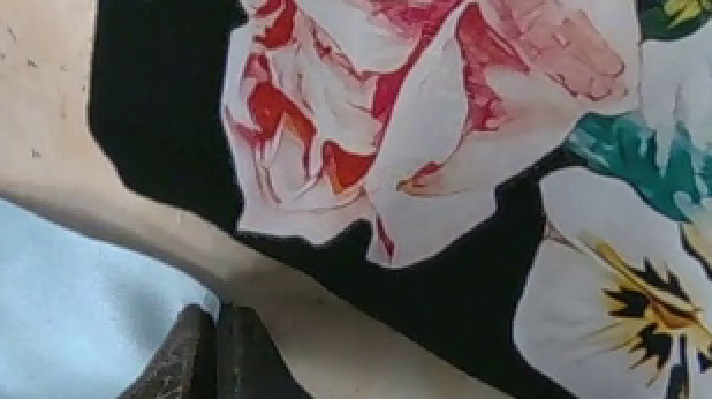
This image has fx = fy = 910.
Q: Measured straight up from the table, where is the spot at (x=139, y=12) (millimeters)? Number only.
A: 15
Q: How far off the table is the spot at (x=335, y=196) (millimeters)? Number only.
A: 25
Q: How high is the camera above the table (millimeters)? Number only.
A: 133
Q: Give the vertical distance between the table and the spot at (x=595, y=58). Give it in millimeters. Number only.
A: 22
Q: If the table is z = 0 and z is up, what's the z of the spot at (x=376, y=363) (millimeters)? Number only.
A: 0
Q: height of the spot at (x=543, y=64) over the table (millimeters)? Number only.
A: 23
